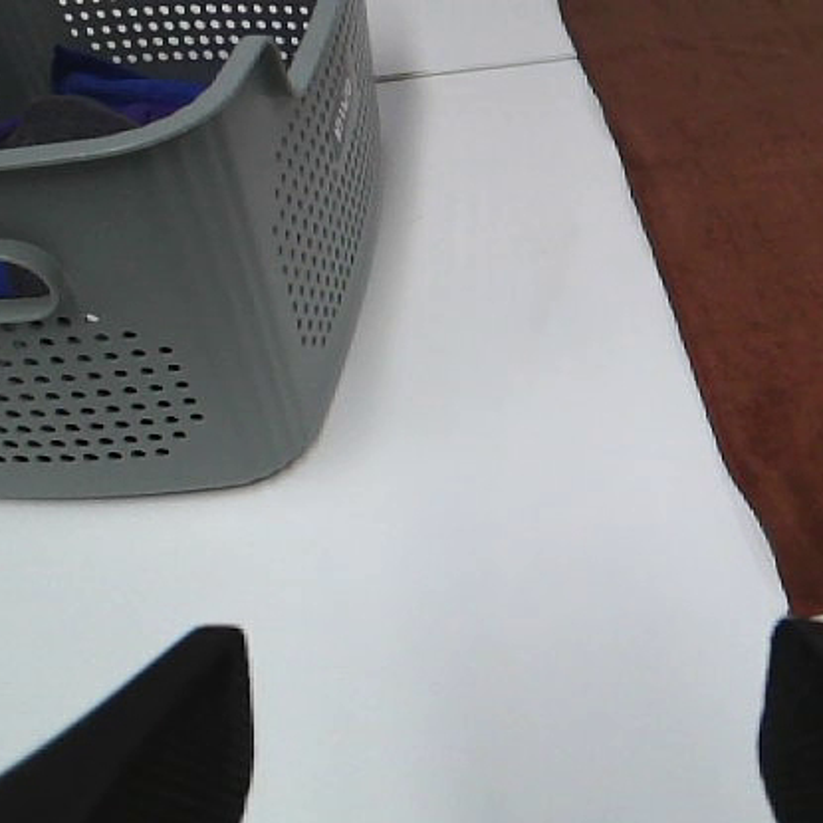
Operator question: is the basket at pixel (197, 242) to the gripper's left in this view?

Yes.

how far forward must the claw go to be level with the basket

About 23.2 centimeters.

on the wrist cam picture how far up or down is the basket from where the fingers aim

Up 1.5 centimeters.

